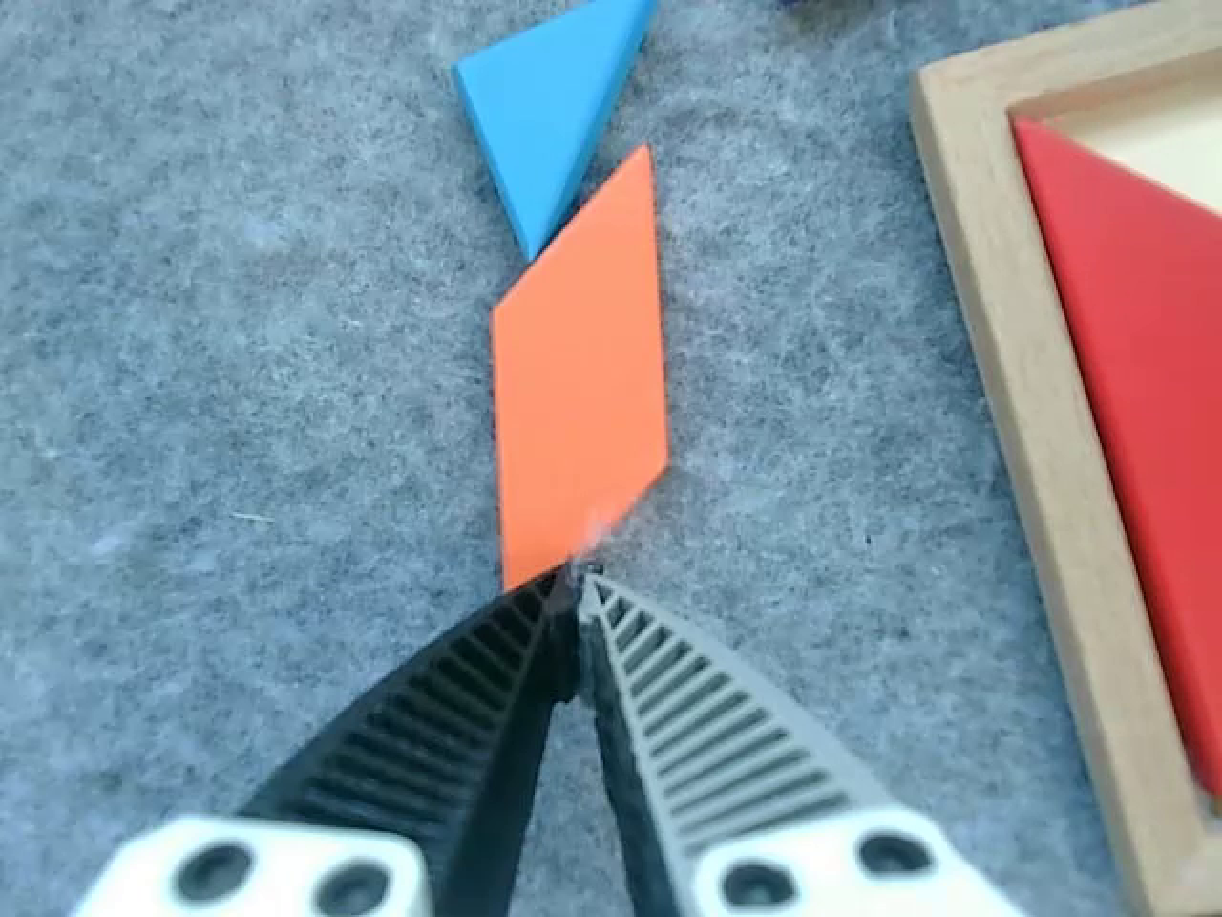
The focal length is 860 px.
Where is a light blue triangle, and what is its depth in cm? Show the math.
Location: (554, 94)
Opposite edges: (450, 69), (601, 135)
Apparent span = sqrt((601 - 450)^2 + (135 - 69)^2) = 165 px
Real span: about 2.5 cm
Depth = focal length * real span / apparent span = 860 * 2.5 / 165 = 13.0 cm
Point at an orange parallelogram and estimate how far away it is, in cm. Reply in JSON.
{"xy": [579, 394], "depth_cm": 12.4}
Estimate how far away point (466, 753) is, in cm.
8.7
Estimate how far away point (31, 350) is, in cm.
14.3
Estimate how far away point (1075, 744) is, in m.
0.123
